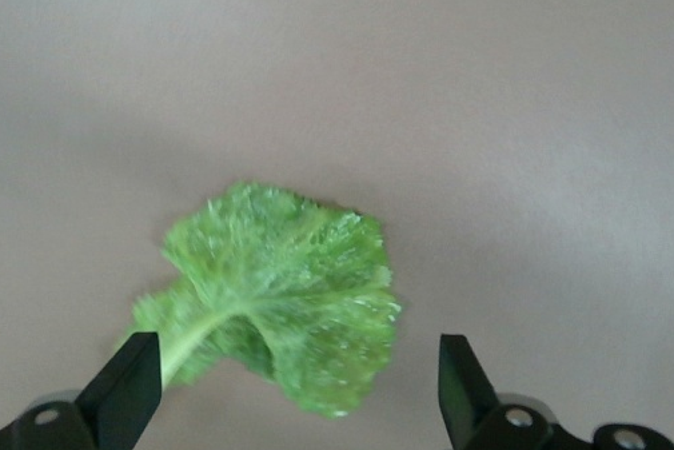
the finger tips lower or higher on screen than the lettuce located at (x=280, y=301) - lower
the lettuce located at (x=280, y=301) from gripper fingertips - 4.3 inches
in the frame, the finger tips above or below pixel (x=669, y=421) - above
